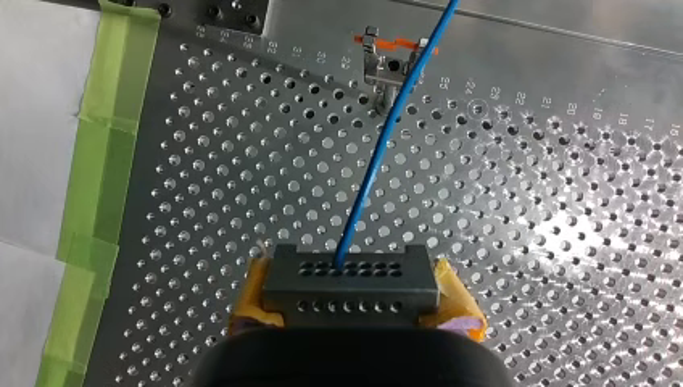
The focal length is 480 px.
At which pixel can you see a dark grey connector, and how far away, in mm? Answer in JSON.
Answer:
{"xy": [350, 273], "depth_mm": 126}

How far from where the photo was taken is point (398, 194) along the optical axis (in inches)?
15.33

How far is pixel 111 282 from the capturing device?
406 millimetres

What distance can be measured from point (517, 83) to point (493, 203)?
9.6 cm

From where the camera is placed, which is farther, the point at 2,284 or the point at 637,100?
the point at 2,284

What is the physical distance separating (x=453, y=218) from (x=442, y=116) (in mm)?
81

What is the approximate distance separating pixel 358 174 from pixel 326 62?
9.4 cm

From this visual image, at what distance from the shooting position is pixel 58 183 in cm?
40.5

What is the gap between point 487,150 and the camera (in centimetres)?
38.4

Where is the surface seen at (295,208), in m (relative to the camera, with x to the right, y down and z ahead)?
(-0.039, 0.001, 0.395)

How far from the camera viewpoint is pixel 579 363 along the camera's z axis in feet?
1.273

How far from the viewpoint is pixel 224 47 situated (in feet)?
1.285

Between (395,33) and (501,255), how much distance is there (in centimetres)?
19.5

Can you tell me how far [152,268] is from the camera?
0.404 meters

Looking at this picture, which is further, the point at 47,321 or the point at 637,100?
the point at 47,321

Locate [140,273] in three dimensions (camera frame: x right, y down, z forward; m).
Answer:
(-0.168, 0.055, 0.405)

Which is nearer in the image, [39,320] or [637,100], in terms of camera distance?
[637,100]

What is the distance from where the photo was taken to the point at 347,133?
15.33 inches

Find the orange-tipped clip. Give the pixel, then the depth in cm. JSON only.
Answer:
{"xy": [382, 45], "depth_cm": 23.0}

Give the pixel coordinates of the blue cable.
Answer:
[384,137]
